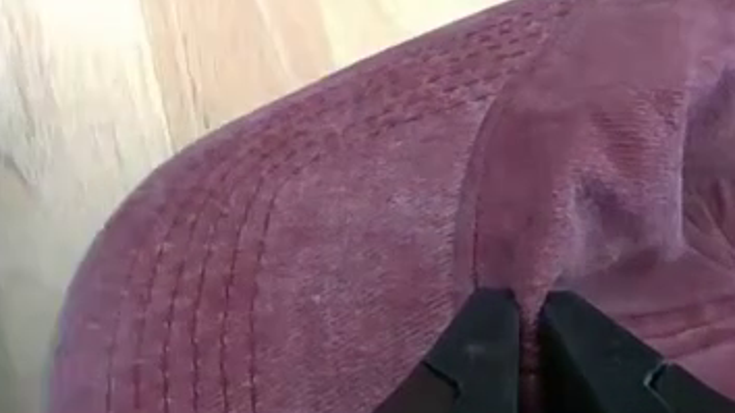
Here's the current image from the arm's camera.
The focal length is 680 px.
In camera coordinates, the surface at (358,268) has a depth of 11.6 cm.
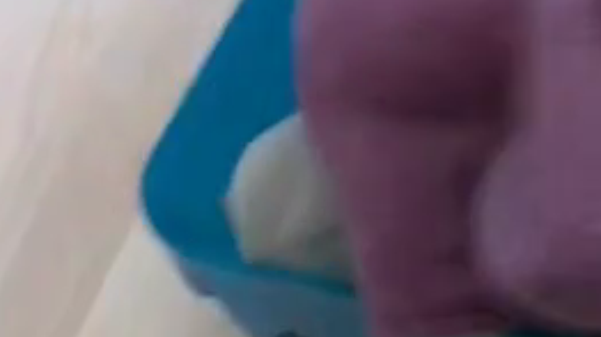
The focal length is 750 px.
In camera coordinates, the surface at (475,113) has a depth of 10.7 cm.
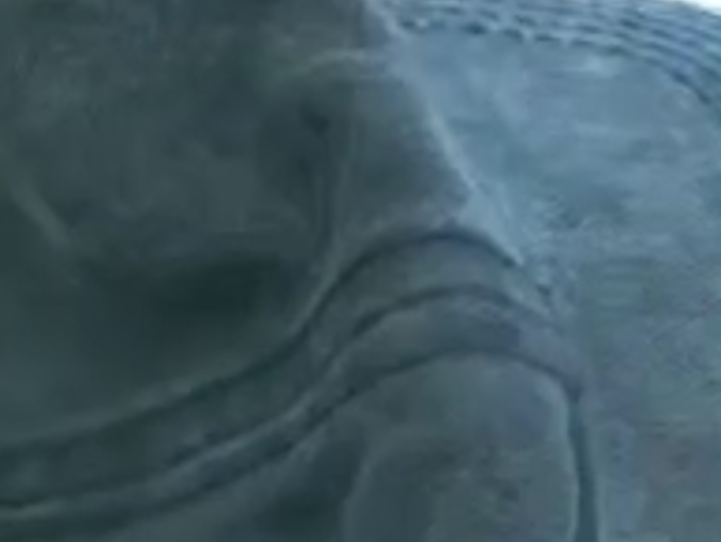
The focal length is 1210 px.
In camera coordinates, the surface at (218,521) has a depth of 10.1 cm.
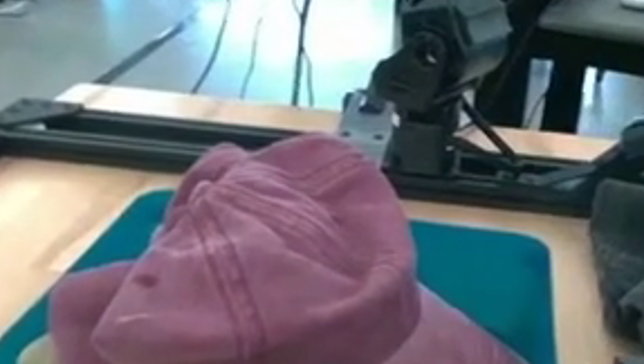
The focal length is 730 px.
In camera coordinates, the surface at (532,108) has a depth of 94.4 cm.
